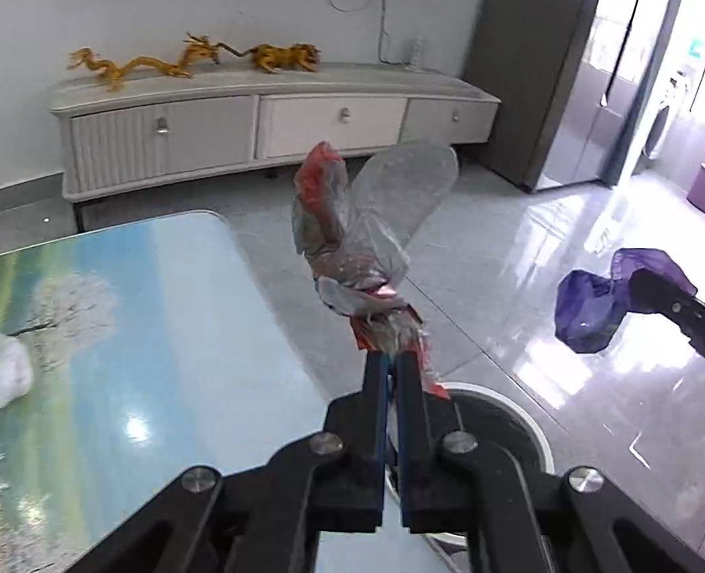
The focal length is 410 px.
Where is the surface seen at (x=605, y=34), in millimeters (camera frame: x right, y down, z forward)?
(1119, -1124, 1317)

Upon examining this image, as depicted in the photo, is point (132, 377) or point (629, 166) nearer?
point (132, 377)

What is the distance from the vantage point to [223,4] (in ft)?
3.61

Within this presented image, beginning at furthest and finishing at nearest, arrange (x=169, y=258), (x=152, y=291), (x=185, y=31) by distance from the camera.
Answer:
(x=185, y=31) → (x=169, y=258) → (x=152, y=291)

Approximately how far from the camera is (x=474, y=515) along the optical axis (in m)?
0.07

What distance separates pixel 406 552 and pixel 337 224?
207 millimetres

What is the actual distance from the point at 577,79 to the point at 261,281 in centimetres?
153.1

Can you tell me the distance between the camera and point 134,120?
96.1cm

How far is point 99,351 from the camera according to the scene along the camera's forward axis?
28.8 centimetres

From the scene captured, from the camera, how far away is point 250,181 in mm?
1450

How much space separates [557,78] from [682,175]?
8.352ft

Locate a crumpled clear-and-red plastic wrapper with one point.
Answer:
(362,233)

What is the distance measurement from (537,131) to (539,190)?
1.162 feet

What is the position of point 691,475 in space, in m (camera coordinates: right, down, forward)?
(0.875, 0.536, 0.722)

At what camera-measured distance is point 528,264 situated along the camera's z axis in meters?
1.35

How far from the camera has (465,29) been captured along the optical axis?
171.2cm

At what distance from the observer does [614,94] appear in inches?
65.93

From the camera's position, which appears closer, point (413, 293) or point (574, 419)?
point (574, 419)
